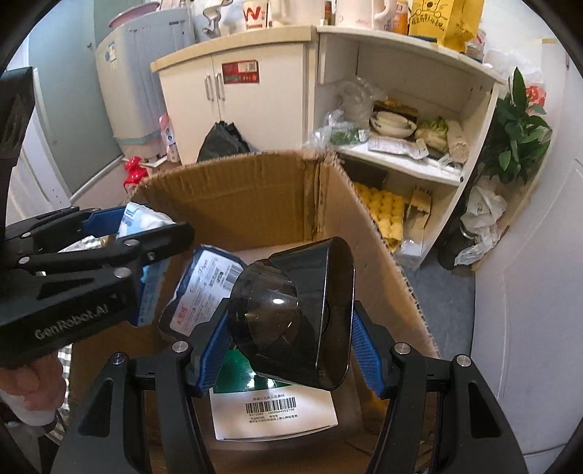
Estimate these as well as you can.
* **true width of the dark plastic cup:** 5.9 centimetres
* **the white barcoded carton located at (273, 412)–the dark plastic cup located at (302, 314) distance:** 9.9 centimetres
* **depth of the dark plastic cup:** 9.1 centimetres
